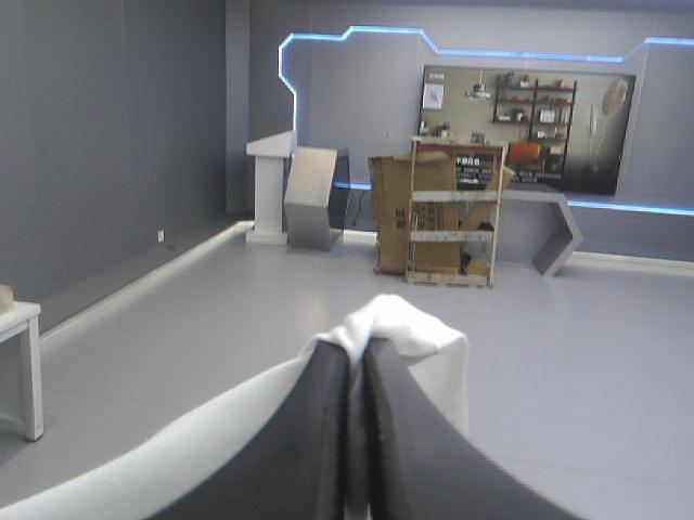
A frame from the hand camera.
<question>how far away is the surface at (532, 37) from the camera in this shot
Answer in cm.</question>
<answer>About 486.6 cm.</answer>
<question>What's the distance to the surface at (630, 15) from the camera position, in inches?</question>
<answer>I'd say 182.4 in.</answer>
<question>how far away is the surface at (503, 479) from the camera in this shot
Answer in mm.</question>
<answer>Estimated at 68 mm.</answer>
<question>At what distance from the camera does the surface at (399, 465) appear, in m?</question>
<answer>Around 0.071 m.</answer>
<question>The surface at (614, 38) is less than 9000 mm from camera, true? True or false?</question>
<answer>true</answer>
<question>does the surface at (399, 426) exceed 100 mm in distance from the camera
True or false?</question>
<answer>false</answer>
